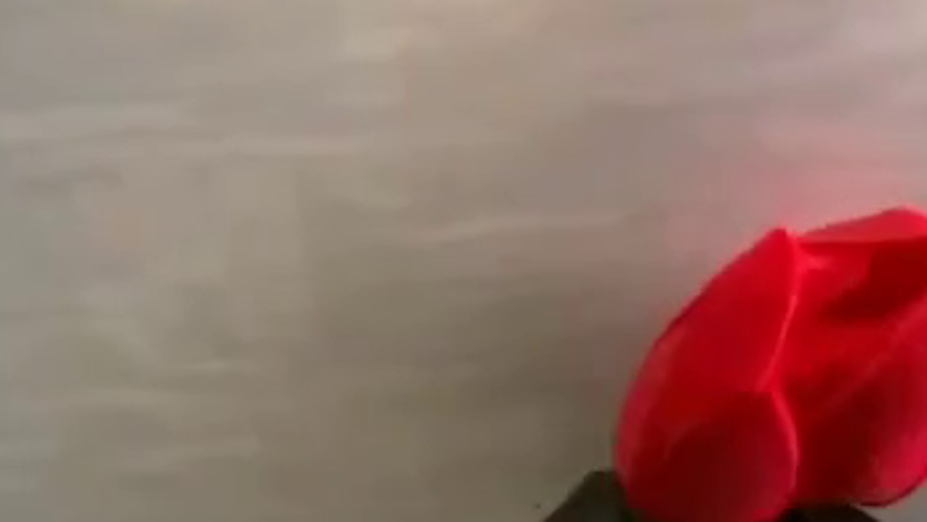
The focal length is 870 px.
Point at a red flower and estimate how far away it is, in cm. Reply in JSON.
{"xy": [805, 400], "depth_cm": 7.9}
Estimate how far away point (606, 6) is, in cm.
8.8
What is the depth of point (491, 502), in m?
0.111
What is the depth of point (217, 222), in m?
0.100
